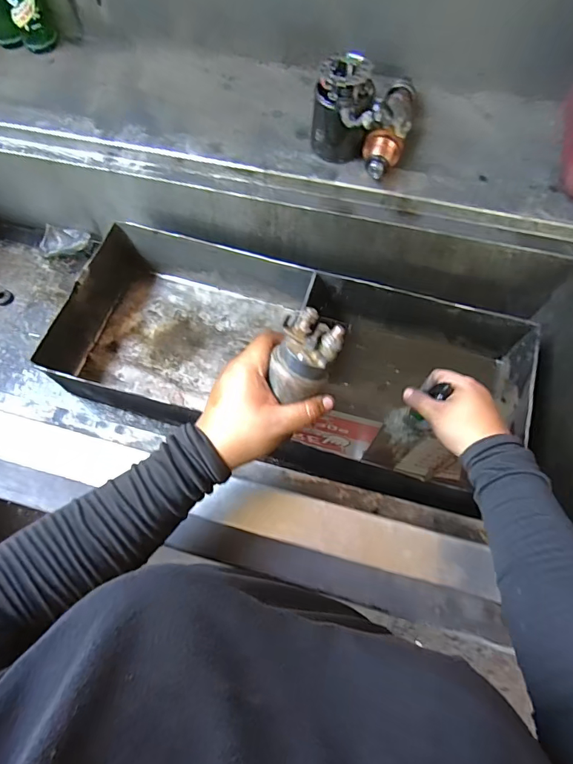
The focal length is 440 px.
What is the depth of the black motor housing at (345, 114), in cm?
59.5
